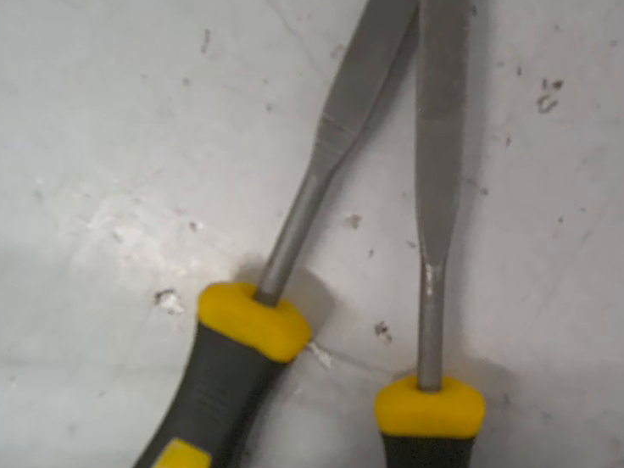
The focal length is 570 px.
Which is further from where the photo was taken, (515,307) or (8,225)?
(8,225)

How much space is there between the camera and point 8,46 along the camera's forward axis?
0.344 feet

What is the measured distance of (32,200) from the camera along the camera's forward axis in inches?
4.20

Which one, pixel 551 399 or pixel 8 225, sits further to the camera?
pixel 8 225

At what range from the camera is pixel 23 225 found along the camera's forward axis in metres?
0.108

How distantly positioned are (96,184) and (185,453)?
0.043 m

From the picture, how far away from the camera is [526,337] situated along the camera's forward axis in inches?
3.47

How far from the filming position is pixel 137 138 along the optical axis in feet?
0.331

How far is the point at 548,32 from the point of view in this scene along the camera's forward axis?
8.2cm

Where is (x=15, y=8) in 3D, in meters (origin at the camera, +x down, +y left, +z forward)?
(-0.033, 0.044, 0.104)

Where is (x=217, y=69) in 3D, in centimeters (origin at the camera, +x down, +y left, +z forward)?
(-2.4, 1.4, 9.6)

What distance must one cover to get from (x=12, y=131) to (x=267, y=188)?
1.65 inches

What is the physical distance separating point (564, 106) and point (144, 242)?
0.071 m

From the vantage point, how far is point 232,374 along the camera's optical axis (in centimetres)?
8.9

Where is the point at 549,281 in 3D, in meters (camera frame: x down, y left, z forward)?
(0.007, -0.038, 0.086)

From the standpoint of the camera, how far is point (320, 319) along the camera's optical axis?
0.097 metres

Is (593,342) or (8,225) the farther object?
(8,225)

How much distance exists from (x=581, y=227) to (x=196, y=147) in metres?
0.063

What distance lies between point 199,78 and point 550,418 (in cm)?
7.7

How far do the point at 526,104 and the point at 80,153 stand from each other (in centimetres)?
7.2

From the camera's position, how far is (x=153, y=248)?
10.3 cm
